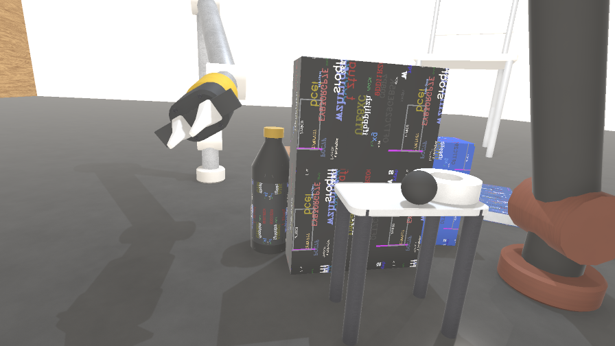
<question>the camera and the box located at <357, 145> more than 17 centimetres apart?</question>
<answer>Yes.</answer>
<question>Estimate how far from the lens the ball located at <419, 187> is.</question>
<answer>Approximately 26.4 centimetres.</answer>
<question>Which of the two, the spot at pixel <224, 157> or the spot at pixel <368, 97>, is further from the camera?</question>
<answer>The spot at pixel <224, 157> is more distant.</answer>
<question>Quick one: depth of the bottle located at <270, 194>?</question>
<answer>Close to 43.6 centimetres.</answer>
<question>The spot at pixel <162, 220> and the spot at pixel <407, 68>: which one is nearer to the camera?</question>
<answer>The closer one is the spot at pixel <407, 68>.</answer>
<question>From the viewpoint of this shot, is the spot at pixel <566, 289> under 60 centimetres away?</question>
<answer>Yes.</answer>
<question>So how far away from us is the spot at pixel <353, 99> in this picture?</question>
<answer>It's about 36.4 centimetres away.</answer>
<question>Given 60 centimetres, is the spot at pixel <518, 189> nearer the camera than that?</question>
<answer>Yes.</answer>
